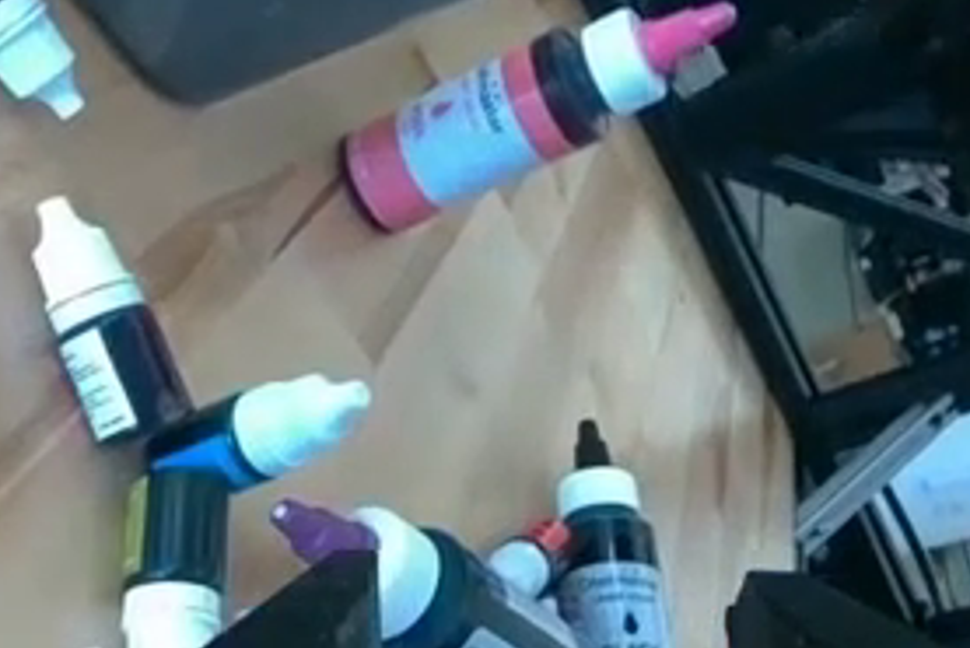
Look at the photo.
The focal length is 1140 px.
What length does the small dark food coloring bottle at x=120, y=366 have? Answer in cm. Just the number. 4.1
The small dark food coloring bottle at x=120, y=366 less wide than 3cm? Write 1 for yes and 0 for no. 1
